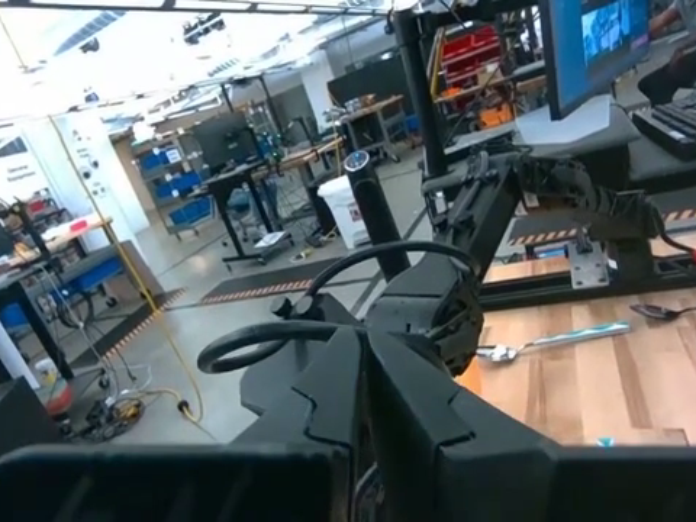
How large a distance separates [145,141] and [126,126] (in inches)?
12.44

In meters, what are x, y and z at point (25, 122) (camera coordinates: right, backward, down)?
(-3.590, -4.980, -1.542)

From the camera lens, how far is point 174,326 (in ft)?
12.860

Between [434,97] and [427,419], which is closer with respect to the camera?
[427,419]

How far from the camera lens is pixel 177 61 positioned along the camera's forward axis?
5.410 metres

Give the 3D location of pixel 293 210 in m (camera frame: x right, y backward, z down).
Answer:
(-0.653, -5.561, -0.592)

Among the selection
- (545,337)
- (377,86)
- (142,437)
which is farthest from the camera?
(377,86)

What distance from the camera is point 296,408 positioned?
0.222 ft

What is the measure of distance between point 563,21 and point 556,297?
53.0 cm

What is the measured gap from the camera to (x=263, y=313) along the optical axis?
3.555m

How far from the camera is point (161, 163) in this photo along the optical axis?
6.130m

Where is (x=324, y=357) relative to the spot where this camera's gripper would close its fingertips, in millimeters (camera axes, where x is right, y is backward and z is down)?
(-8, 24, -2)

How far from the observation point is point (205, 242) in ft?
20.514

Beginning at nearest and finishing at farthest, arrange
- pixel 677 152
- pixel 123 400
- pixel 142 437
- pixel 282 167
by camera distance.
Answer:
1. pixel 677 152
2. pixel 142 437
3. pixel 123 400
4. pixel 282 167

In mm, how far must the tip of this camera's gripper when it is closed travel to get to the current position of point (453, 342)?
214

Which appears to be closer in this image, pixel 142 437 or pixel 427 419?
pixel 427 419

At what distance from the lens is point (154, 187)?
622.8cm

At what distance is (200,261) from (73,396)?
280.1cm

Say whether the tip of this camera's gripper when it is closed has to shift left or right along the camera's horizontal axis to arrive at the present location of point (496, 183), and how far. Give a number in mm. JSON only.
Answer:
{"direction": "right", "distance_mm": 124}

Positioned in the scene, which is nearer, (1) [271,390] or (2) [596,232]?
(1) [271,390]

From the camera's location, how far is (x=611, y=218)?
65.3 cm

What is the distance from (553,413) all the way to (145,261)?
17.313 ft

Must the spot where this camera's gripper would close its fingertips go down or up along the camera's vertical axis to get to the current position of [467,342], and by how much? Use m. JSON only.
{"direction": "down", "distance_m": 0.035}

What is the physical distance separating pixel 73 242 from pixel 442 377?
199.46 inches

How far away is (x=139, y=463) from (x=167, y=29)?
20.489ft

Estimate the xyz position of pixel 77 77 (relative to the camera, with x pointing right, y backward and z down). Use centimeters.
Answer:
(-304.5, -508.3, -206.6)

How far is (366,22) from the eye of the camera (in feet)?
18.856
